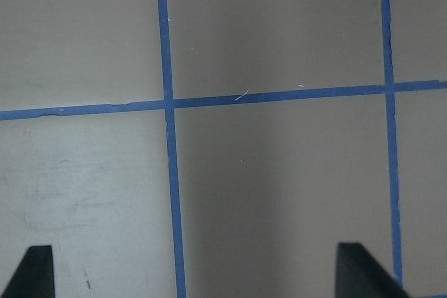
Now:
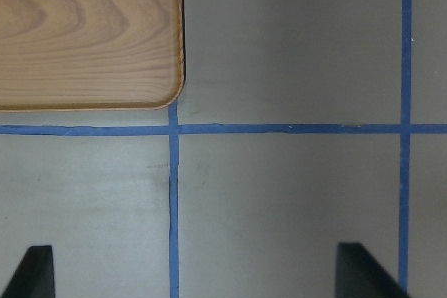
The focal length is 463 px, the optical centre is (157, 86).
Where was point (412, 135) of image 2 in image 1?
[176, 110]
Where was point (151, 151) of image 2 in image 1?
out of view
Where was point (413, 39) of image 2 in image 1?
[170, 19]
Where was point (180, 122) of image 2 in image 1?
out of view
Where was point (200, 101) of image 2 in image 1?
out of view
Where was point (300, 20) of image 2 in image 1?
[63, 7]
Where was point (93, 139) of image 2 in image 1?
out of view
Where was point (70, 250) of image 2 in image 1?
out of view
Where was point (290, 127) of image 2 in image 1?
[61, 110]
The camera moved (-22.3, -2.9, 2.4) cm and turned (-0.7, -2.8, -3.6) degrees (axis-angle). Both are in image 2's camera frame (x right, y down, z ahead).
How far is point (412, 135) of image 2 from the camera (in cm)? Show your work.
In image 1: (176, 110)
Lens distortion: small
Corrected for the turn = (176, 110) rotated by (0.7, 2.8, 3.6) degrees = (197, 106)
Disparity in x = 197 − 412 = -215 px
Pixels from centre = 197 − 157 = 40 px
Depth = (focal length × move right − pixels from centre × move ahead) / disparity = (463 × (-22.3) − 40 × 2.4) / (-215) = (-10324.9 − 96) / (-215) = -10420.9 / (-215) = 48.5 cm
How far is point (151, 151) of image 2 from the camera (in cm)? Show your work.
In image 1: out of view, so can't triangulate
Depth ≈ 50.0 cm
